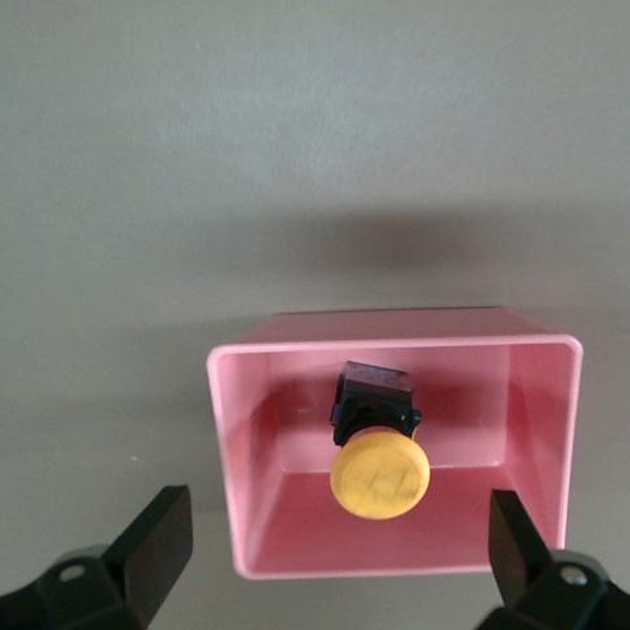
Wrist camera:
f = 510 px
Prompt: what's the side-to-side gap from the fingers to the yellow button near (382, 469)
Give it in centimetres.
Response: 1.3 to the right

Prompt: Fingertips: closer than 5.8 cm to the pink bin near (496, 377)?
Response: No.

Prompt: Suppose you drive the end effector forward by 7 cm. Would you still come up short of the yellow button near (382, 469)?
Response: No.

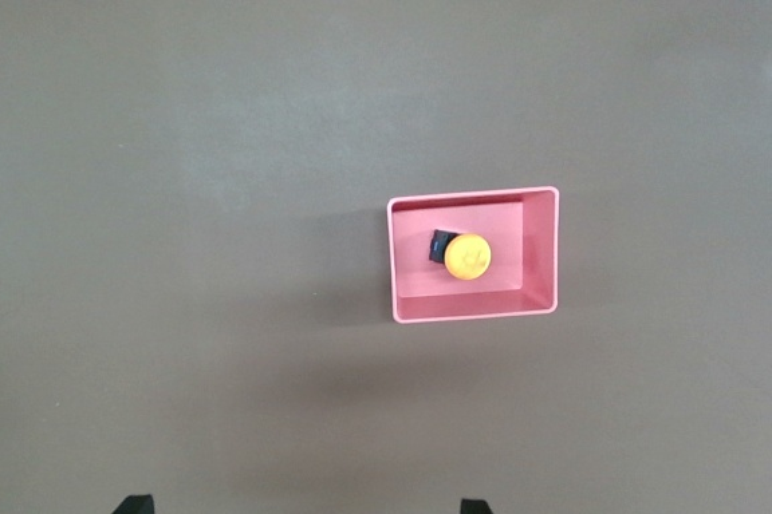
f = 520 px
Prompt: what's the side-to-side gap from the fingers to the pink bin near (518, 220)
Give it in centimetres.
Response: 18.1 to the right

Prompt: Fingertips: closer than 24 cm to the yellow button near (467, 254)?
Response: No.

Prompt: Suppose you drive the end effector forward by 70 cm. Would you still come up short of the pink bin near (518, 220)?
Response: No.

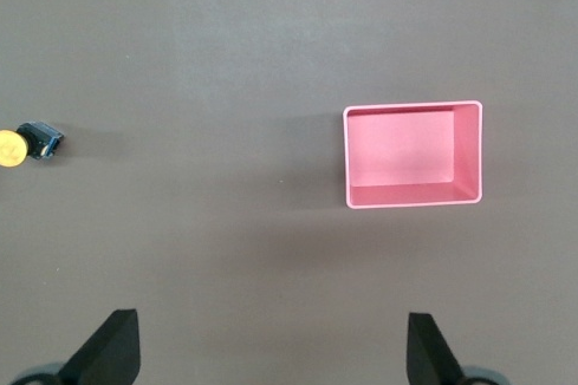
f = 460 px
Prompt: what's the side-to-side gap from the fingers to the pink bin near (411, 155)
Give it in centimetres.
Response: 13.9 to the right

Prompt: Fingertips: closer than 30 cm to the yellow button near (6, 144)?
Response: No.

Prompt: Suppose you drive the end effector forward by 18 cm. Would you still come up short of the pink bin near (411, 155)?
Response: Yes.

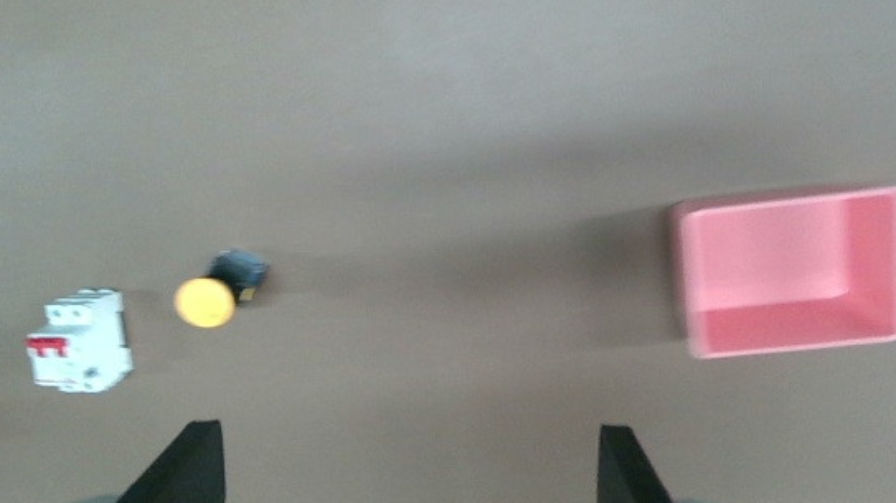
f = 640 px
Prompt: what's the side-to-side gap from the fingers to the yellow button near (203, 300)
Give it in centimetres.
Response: 17.5 to the left

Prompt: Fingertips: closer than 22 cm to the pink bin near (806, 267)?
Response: No.

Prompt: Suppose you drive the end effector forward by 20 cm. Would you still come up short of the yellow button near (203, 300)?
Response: Yes.

